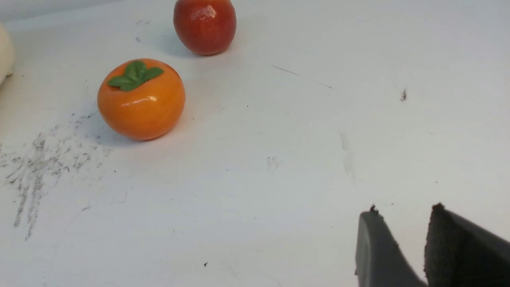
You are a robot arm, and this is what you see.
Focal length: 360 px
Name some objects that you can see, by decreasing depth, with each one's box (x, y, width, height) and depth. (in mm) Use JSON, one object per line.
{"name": "white round object", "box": [0, 24, 15, 59], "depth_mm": 481}
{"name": "red apple", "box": [173, 0, 63, 55], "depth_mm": 439}
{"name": "orange persimmon", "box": [97, 59, 88, 81], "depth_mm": 327}

